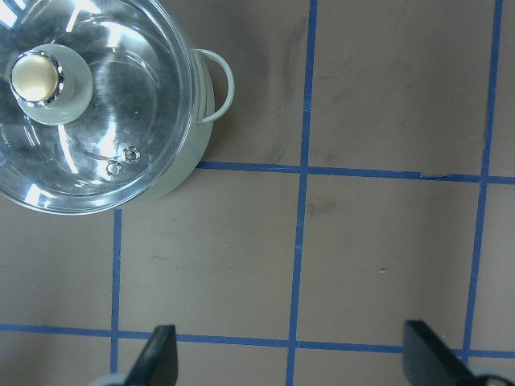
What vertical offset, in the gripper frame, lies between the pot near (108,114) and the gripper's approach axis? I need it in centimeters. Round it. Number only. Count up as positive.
+12
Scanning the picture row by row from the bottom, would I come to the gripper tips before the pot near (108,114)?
yes
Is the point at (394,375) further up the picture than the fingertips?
no
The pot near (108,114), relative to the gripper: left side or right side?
left
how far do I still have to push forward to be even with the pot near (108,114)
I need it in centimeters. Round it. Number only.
22
